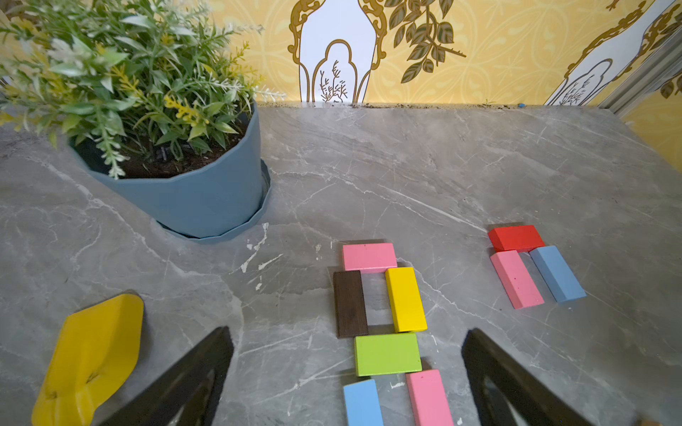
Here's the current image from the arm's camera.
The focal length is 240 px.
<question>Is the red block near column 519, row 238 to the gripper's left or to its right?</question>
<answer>Right.</answer>
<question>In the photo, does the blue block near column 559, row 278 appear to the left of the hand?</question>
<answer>No.</answer>
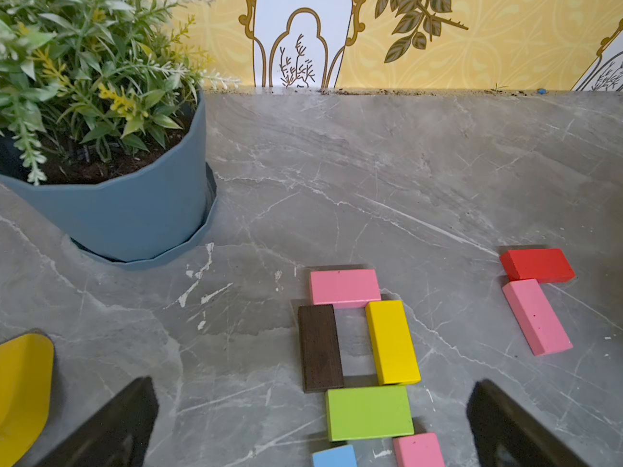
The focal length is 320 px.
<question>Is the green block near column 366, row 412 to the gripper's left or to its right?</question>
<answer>Right.</answer>
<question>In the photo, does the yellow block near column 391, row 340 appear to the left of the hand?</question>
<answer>No.</answer>
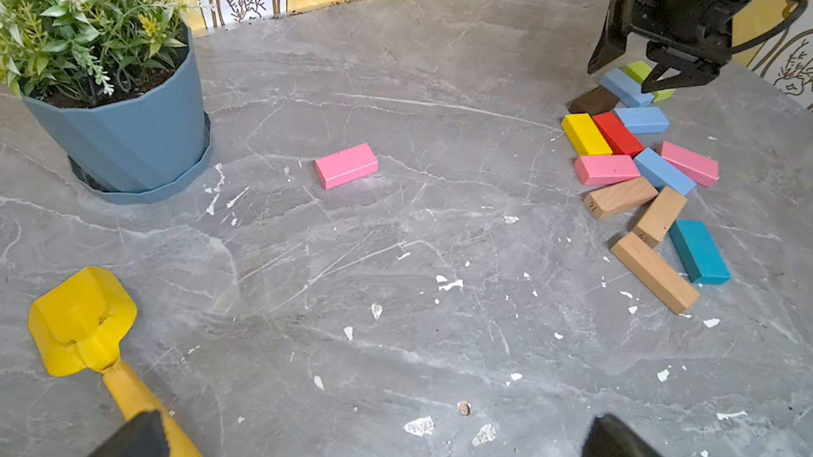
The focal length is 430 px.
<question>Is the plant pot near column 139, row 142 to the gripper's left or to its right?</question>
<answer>Left.</answer>
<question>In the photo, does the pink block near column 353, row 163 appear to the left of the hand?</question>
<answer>Yes.</answer>
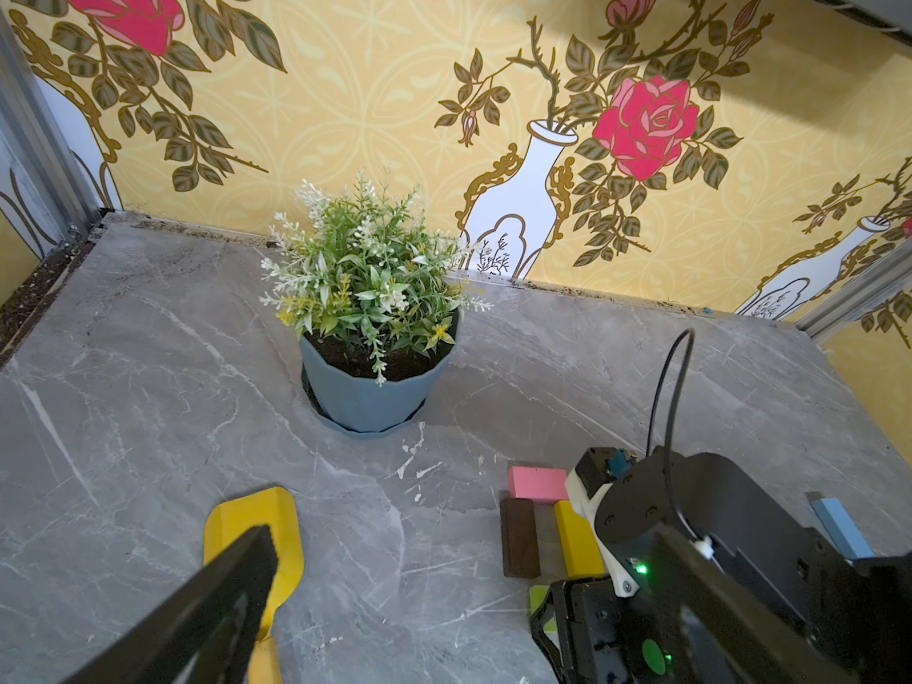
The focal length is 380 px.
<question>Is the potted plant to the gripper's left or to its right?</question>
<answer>Left.</answer>
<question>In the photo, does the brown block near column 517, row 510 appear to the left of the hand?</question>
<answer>No.</answer>
